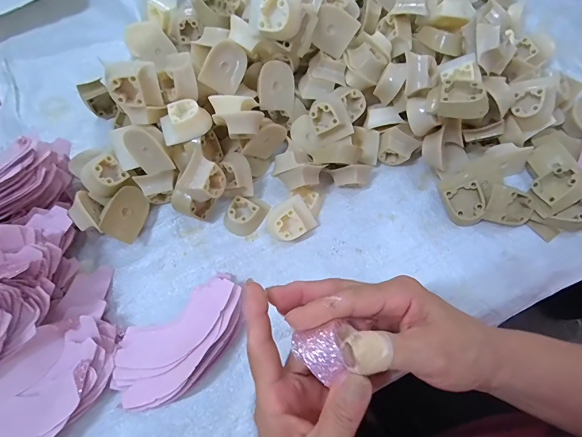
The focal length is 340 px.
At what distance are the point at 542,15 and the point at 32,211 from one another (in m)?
0.701

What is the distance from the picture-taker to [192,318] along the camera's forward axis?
1.046 feet

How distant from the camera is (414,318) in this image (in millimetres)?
222

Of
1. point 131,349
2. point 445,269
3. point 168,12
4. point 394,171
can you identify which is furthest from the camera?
point 168,12

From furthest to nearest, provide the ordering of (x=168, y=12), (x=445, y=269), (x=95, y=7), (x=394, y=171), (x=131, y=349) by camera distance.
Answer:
(x=95, y=7), (x=168, y=12), (x=394, y=171), (x=445, y=269), (x=131, y=349)

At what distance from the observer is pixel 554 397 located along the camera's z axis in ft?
0.750

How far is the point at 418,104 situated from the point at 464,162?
9.3cm

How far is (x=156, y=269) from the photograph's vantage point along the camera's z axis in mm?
366

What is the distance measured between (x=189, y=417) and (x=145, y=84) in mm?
312

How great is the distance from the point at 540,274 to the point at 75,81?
1.981ft

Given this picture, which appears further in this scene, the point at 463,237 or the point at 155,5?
the point at 155,5

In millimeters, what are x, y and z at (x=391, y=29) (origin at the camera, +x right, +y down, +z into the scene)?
(116, -217, 393)

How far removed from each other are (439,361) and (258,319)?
11.2 centimetres

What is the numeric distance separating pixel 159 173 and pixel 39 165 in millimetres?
106

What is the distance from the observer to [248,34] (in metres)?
0.337

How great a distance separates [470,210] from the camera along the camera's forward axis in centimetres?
36.3

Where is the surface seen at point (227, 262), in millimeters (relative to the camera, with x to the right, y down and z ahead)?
(-68, 47, 370)

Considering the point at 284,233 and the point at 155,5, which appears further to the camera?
the point at 155,5

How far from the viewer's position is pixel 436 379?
8.02 inches

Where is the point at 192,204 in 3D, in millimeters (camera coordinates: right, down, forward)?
(-100, -14, 347)

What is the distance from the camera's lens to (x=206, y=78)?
0.345 metres

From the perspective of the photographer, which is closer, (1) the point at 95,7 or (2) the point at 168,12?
(2) the point at 168,12

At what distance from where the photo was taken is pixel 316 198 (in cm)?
38.1
